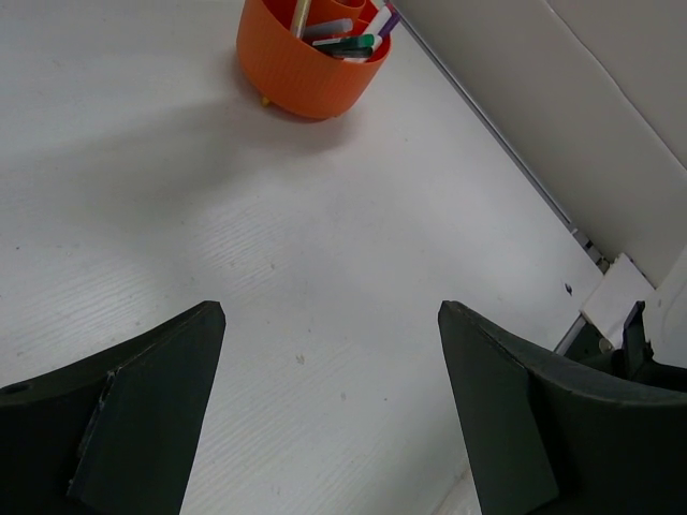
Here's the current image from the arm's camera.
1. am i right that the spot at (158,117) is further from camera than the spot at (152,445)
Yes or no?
Yes.
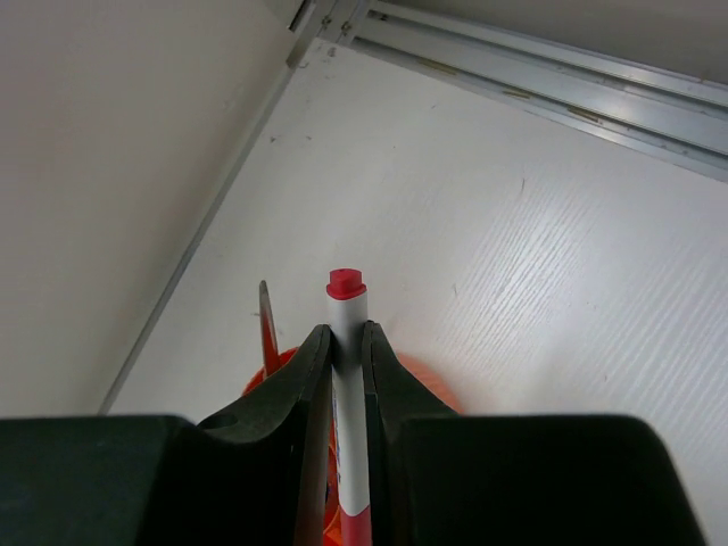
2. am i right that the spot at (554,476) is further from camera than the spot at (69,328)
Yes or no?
No.
